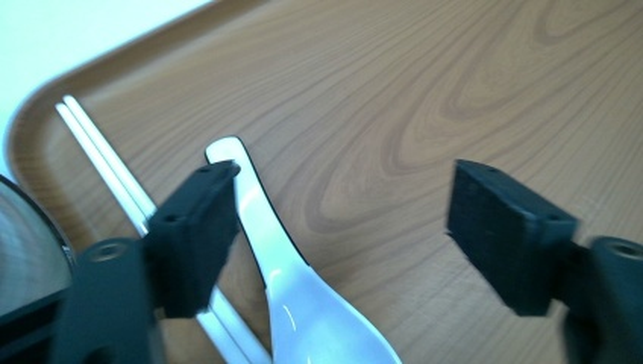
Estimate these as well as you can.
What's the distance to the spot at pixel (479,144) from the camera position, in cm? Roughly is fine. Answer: 17cm
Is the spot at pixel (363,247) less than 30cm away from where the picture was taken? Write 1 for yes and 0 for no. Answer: 1
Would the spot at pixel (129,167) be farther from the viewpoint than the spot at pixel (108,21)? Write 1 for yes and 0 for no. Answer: 0
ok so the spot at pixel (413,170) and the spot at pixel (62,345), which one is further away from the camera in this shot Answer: the spot at pixel (413,170)
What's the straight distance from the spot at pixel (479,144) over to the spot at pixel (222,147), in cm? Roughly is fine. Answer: 13cm
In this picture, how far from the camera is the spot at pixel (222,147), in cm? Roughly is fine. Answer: 14cm
